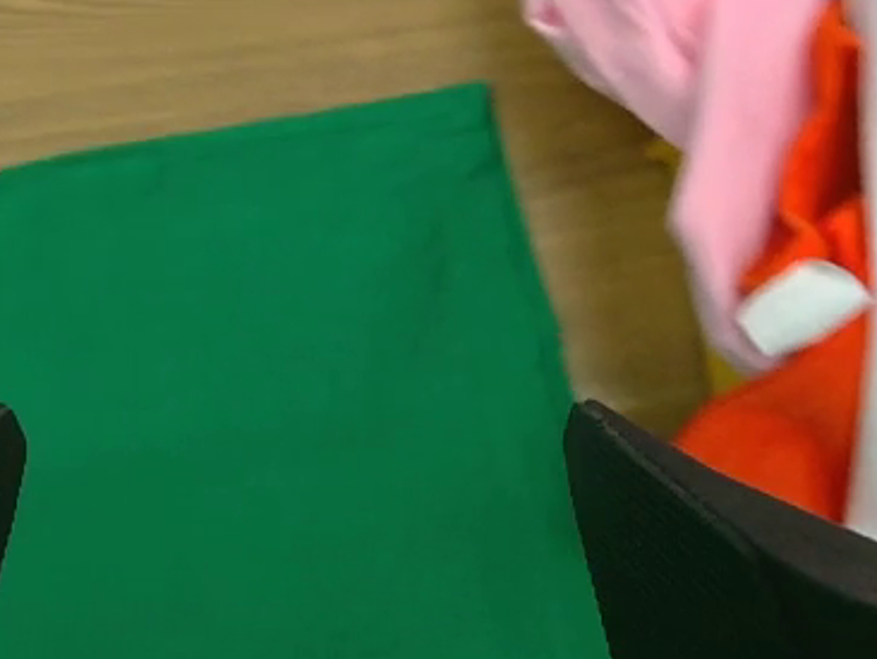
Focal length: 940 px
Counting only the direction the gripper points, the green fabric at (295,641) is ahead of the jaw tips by 2.5 cm.
